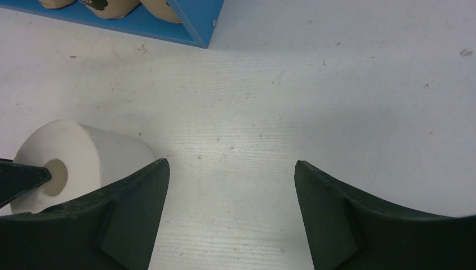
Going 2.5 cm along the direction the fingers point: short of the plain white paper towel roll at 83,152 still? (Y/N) Y
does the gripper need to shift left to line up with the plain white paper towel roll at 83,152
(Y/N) Y
